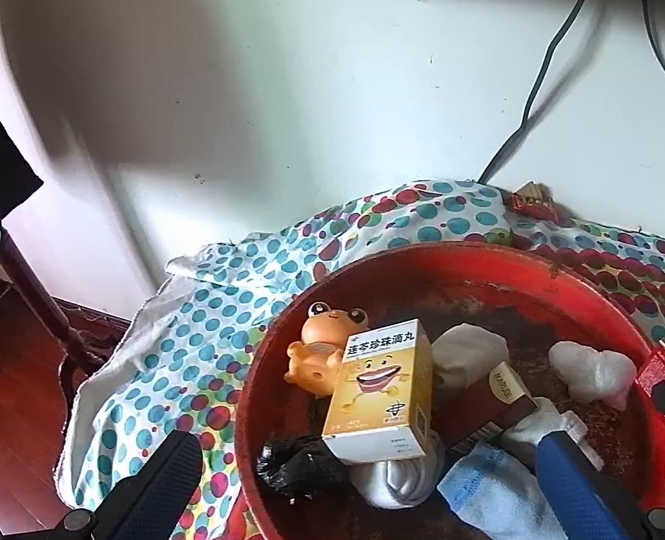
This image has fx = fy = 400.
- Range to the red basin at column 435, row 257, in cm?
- approx. 36.0 centimeters
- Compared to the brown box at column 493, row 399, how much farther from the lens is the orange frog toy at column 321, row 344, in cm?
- approx. 6.0 centimeters
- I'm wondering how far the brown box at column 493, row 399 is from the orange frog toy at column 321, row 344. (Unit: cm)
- approx. 12.3 centimeters
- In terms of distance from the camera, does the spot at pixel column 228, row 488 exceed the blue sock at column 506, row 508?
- yes
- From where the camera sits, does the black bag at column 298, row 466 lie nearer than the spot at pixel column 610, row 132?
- yes
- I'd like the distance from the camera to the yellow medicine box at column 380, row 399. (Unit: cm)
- approx. 20.0 centimeters
